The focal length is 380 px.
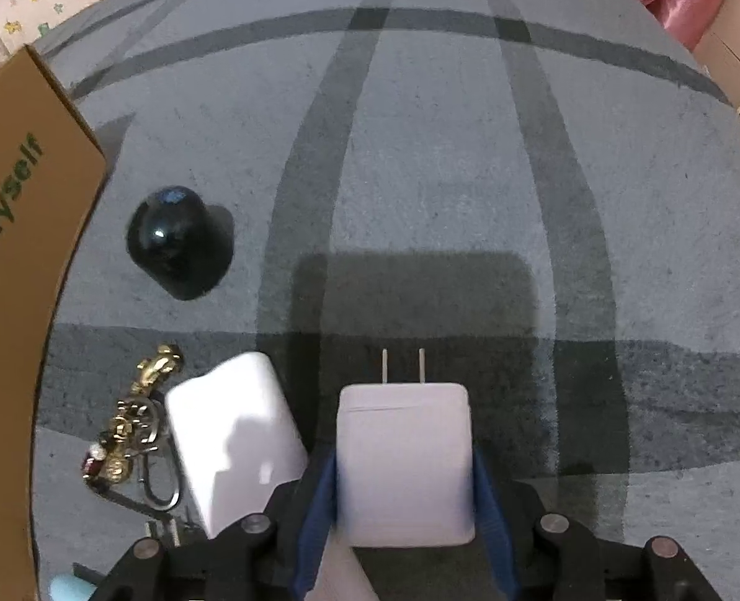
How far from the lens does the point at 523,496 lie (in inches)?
3.14

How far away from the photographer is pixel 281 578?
0.060 metres

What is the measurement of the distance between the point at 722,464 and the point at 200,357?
0.715 feet

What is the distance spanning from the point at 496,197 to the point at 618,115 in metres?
0.129

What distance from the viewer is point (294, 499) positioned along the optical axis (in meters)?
0.083

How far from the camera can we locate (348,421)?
0.369 ft

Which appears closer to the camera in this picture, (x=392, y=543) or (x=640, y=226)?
(x=392, y=543)

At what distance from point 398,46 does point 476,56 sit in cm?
5.3

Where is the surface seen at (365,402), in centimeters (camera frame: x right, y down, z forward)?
(-0.2, 3.1, 11.5)

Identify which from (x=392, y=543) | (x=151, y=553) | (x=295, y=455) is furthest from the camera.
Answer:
(x=295, y=455)

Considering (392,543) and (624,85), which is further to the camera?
(624,85)

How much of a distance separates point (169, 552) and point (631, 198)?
0.227m

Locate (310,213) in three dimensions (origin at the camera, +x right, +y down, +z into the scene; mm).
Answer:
(-26, -38, 162)

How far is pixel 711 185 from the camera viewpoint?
0.516 feet

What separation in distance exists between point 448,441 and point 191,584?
8.0 centimetres

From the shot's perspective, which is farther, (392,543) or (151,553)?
(392,543)

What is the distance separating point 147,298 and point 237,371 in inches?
2.63

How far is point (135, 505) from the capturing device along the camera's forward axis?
4.61 inches

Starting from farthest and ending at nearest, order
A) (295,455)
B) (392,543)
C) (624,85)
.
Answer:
(624,85) > (295,455) > (392,543)

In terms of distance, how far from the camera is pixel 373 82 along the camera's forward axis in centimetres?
20.5

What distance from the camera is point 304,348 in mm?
136

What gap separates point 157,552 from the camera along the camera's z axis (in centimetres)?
6.0

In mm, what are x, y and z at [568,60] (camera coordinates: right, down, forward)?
(141, -189, 219)
